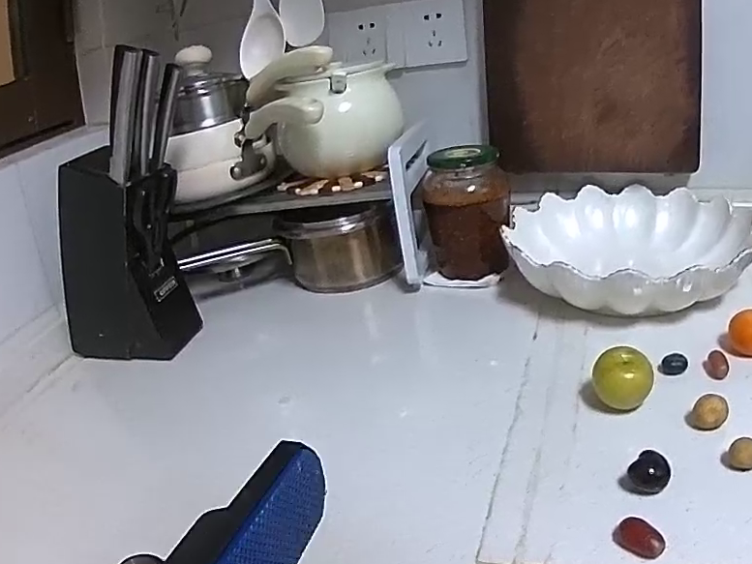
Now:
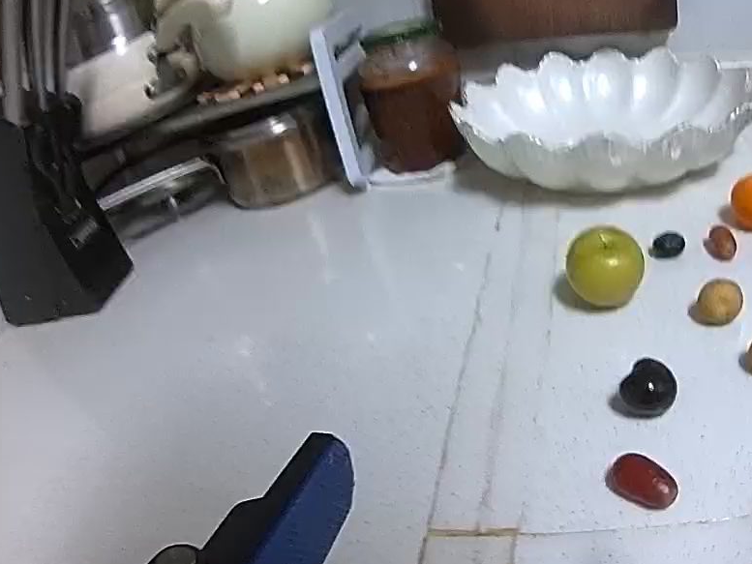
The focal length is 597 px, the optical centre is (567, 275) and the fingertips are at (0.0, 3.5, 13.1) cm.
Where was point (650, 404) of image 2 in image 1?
[650, 484]
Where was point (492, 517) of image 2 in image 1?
[526, 555]
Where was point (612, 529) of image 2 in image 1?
out of view
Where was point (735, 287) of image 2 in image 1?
[723, 401]
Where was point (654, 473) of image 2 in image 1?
[649, 532]
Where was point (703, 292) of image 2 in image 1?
[697, 403]
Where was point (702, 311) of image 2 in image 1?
[695, 418]
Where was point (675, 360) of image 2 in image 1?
[671, 453]
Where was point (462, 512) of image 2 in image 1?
[503, 549]
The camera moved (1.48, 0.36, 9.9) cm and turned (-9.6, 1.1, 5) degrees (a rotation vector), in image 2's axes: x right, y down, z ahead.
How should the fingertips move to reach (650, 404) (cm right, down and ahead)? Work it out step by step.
Match in image 1: (650, 484)
Lens distortion: too large to triangulate
Depth by eye ≈ 28.2 cm
Right of the camera ≈ 4.0 cm
Down from the camera ≈ 6.3 cm
Offset = (right, down, depth) − fingertips = (4.0, 6.3, 28.2) − (0.0, 3.5, 13.1) = (4.0, 2.8, 15.1) cm
Would the fingertips close on that exact spot? no
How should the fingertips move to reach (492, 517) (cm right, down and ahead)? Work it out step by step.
Match in image 1: (526, 555)
Lens distortion: too large to triangulate
Depth by eye ≈ 25.1 cm
Right of the camera ≈ -3.4 cm
Down from the camera ≈ 10.8 cm
Offset = (right, down, depth) − fingertips = (-3.4, 10.8, 25.1) − (0.0, 3.5, 13.1) = (-3.4, 7.3, 12.0) cm
Would the fingertips close on that exact spot? no
